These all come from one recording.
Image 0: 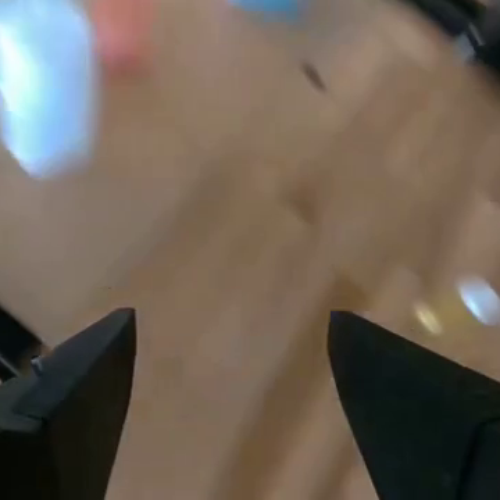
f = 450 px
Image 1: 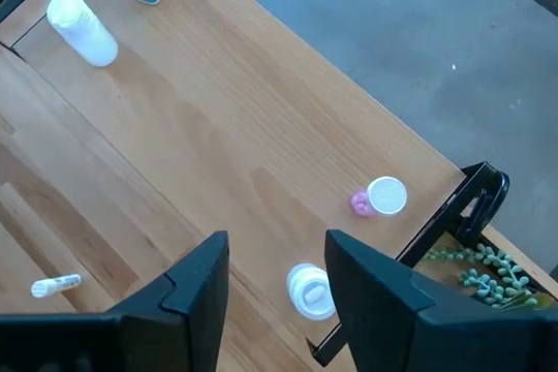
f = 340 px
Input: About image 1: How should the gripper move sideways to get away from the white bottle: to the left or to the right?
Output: Right.
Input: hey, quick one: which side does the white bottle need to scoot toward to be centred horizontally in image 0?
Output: Right.
